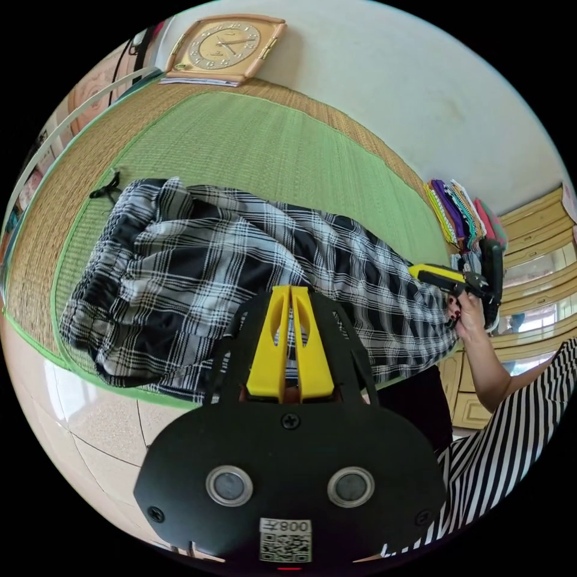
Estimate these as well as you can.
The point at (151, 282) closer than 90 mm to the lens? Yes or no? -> No
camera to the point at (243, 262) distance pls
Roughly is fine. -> Roughly 8 in.
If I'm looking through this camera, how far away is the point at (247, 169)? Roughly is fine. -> It's about 10 in away.
